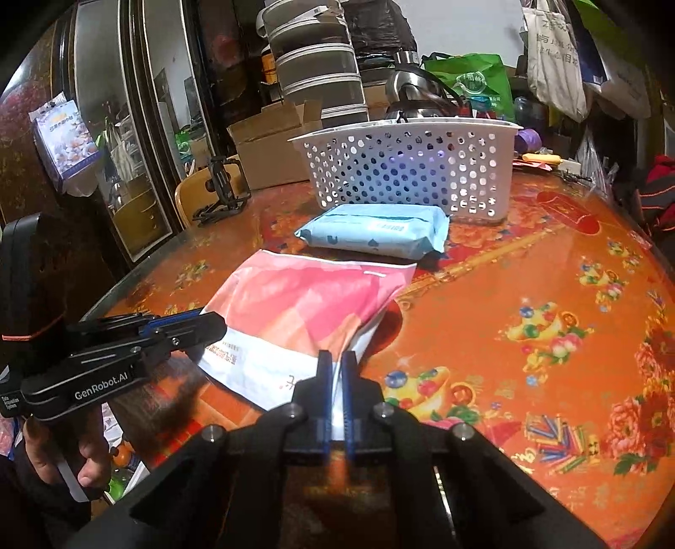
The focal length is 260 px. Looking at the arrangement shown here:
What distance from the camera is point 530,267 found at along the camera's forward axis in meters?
0.198

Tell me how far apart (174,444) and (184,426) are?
0.017 meters

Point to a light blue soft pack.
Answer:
(376, 232)

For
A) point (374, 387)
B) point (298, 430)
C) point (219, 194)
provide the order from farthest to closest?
point (219, 194)
point (374, 387)
point (298, 430)

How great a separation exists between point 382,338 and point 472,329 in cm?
6.6

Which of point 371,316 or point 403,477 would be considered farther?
point 371,316

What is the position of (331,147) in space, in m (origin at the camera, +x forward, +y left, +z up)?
(0.290, 0.003, 0.179)

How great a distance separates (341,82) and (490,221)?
1.889 feet

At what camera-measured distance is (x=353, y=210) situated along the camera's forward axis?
0.287 m

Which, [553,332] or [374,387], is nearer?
[374,387]

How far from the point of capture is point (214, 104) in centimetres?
82.9

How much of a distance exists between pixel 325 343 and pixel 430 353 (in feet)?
0.236

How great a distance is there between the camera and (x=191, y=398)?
0.163 metres

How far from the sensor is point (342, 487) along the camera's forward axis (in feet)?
0.339

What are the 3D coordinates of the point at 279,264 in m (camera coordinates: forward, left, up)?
(0.197, 0.042, 0.019)

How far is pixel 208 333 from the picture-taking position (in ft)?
0.517

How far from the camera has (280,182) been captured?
619 mm

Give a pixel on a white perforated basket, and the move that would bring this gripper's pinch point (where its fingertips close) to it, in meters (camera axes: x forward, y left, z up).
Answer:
(413, 169), offset (0.136, -0.089, 0.175)

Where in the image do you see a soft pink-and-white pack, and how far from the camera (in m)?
(303,303), 0.163 m

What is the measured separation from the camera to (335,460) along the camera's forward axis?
11.6 centimetres
